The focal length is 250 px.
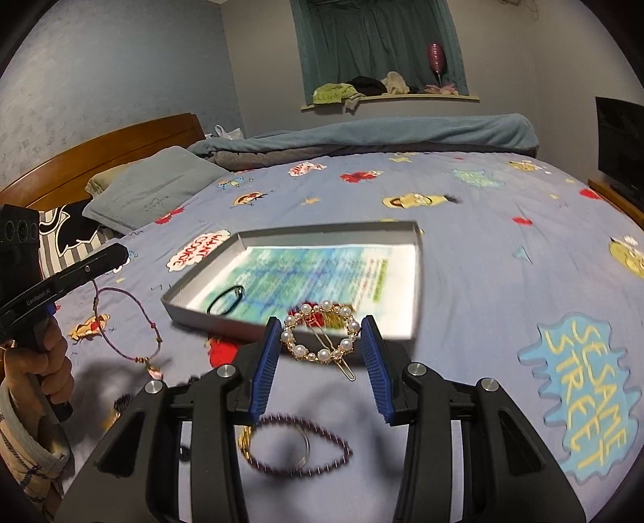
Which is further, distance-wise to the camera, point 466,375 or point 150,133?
point 150,133

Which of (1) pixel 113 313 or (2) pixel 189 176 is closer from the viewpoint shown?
(1) pixel 113 313

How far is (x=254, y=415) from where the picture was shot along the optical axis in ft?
0.210

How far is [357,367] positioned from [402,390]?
120 mm

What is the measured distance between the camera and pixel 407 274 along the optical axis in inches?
10.49

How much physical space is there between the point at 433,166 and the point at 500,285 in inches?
23.07

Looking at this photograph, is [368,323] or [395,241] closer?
[368,323]

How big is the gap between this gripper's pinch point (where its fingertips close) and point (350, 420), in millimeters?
75

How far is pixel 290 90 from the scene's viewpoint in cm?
189.7

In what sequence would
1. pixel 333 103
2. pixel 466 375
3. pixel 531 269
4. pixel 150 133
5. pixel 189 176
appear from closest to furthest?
1. pixel 466 375
2. pixel 531 269
3. pixel 189 176
4. pixel 150 133
5. pixel 333 103

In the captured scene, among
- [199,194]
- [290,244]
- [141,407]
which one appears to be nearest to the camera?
[141,407]

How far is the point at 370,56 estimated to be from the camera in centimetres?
193.3

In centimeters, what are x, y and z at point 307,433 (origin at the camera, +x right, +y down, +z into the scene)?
(-0.8, 11.6, 14.1)

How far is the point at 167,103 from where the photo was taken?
129.5cm

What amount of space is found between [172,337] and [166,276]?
181 millimetres

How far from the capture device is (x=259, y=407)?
6.9 centimetres

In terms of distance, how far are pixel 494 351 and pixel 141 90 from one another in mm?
2063

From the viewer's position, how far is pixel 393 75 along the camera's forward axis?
1861 millimetres

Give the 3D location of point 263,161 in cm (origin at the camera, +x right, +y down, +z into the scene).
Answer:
(-27.5, -51.2, 114.2)

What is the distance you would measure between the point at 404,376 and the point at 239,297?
257 mm

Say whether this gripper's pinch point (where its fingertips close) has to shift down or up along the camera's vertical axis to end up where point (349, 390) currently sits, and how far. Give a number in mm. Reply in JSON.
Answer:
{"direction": "down", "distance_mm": 57}

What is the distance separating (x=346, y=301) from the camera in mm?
254

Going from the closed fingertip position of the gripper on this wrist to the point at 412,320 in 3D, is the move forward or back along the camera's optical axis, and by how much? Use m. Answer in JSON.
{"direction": "forward", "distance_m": 0.077}

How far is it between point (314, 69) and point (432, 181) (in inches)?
82.79

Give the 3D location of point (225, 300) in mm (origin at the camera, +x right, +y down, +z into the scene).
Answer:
(-120, 47, 300)

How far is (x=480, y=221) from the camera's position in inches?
13.16

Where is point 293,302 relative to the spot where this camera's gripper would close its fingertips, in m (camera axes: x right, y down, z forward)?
(-0.029, 0.006, 0.141)
